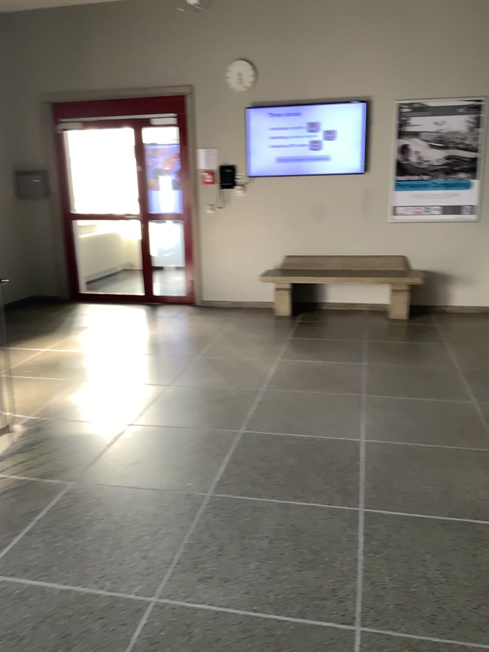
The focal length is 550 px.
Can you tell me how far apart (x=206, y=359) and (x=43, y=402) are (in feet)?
4.45

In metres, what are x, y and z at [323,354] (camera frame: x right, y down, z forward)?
(0.65, 0.25, 4.55)

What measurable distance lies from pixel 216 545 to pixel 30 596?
27.2 inches

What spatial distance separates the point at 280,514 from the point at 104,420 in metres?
1.45

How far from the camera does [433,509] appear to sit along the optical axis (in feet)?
7.73

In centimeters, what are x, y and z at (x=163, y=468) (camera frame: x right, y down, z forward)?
(-42, 73, 277)

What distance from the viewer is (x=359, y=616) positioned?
1.79 m

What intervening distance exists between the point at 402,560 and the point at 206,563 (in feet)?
2.42

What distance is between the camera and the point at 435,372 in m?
4.06

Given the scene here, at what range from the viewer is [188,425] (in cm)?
326

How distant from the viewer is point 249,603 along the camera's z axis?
1855 millimetres

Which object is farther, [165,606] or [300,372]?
[300,372]

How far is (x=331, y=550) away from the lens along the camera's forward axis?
2.11 m

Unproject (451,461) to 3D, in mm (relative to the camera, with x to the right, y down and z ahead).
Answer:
(1040, 693, 2764)

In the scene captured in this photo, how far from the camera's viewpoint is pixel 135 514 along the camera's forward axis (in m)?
2.38

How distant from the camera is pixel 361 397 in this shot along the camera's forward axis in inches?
143

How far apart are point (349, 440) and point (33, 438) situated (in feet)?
5.93

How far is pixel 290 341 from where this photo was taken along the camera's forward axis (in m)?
4.95

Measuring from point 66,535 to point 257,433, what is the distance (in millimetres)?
1219
